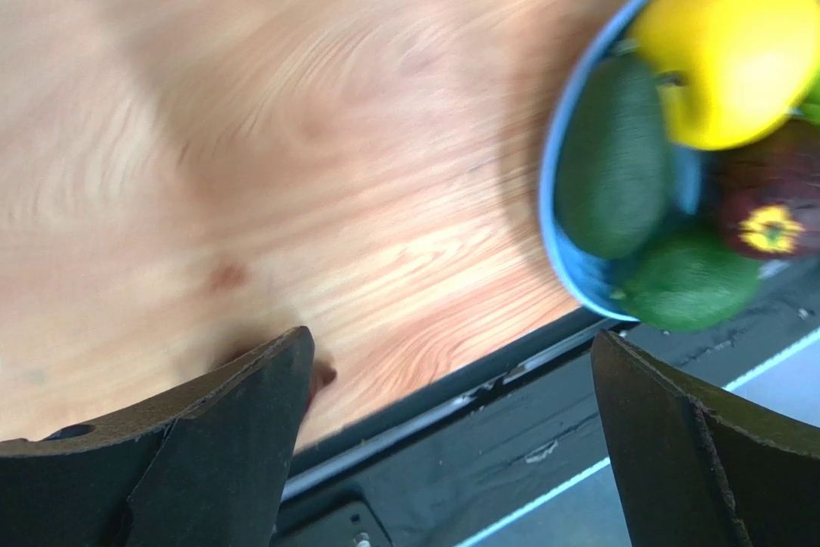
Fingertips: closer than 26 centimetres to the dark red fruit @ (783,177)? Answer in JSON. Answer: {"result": true}
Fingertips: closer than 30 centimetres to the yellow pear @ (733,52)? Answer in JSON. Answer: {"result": true}
